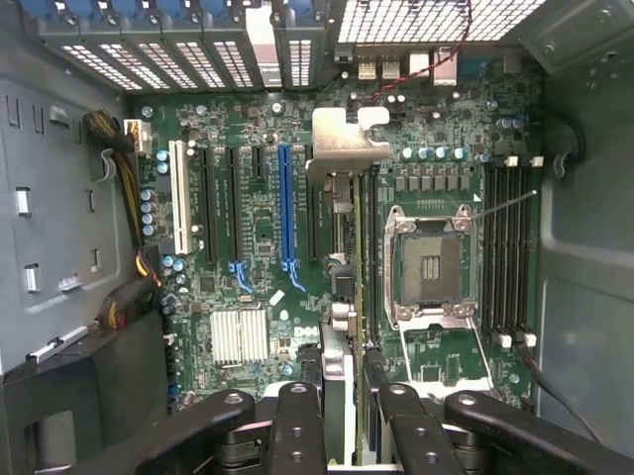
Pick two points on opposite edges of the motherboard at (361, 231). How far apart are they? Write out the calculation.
True size ~ 31.6 cm
Opposite edges: (145, 234), (537, 230)
Size in pixels = sqrt((537 - 145)**2 + (234 - 230)**2) = 392 px
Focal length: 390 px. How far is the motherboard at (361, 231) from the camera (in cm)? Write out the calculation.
Distance from the camera = focal length * true size / size in pixels = 390 * 31.6 / 392 = 31.4 cm
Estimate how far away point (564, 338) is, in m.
0.30
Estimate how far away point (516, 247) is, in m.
0.32
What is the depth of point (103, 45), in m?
0.20
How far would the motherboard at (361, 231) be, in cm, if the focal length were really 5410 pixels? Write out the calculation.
Distance from the camera = focal length * true size / size in pixels = 5410 * 31.6 / 392 = 436.1 cm
